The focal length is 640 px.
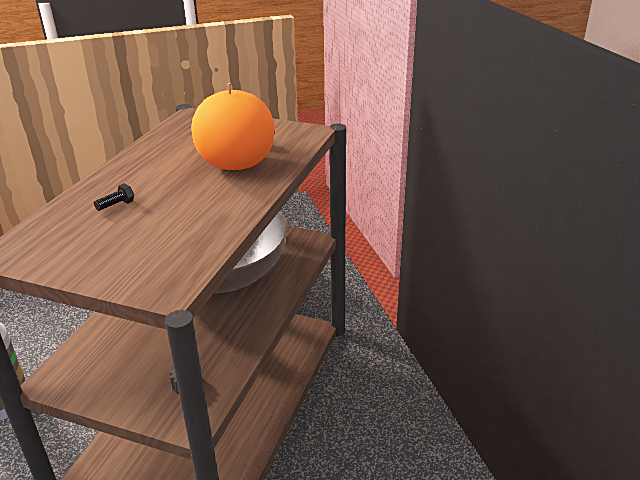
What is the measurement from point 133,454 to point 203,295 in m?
0.32

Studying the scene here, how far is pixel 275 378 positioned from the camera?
0.79 m

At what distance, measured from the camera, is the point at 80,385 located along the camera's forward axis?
0.59m

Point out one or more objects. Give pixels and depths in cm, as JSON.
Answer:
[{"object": "bolt", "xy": [115, 198], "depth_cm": 56.8}]

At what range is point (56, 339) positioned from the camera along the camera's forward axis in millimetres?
876

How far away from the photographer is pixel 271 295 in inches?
27.38

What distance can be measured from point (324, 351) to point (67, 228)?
0.39 metres

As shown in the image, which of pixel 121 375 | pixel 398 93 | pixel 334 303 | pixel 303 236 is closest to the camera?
pixel 121 375

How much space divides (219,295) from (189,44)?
55.1 centimetres

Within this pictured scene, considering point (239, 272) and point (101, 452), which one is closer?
point (239, 272)

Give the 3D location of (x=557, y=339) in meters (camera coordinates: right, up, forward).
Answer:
(0.330, -0.138, 0.894)

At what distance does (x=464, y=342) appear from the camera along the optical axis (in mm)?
1174

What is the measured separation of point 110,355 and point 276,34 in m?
0.69

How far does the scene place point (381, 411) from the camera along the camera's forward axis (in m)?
0.76

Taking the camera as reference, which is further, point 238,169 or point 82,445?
point 82,445

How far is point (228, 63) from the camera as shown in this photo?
3.647 feet

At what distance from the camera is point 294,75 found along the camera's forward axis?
1.16m

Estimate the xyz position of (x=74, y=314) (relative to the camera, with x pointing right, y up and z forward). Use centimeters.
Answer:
(-35.1, -10.7, 91.9)
